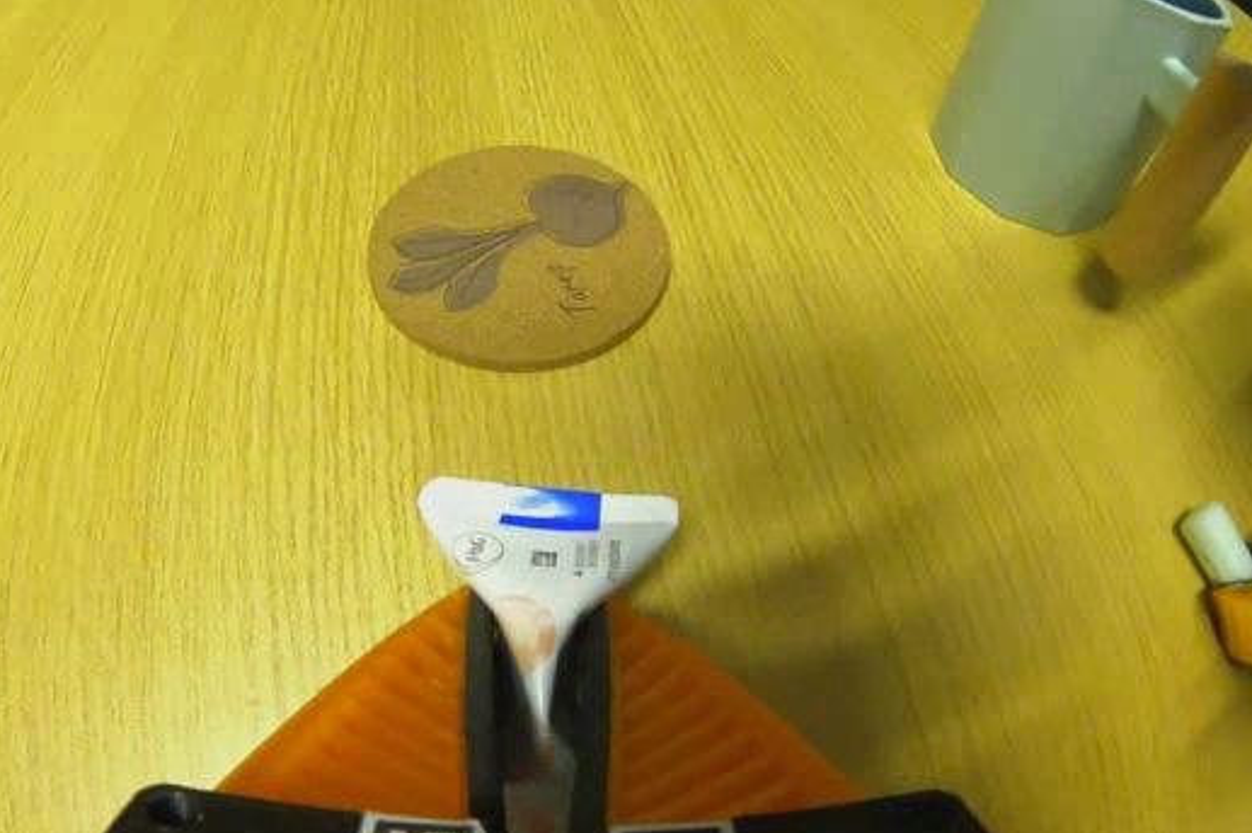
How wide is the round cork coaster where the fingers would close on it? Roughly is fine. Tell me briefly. The round cork coaster: about 4 inches.
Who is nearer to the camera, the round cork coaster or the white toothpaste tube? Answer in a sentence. The white toothpaste tube is nearer the lens.
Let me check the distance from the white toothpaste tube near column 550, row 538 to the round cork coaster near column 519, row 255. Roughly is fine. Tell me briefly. Roughly 4 inches.
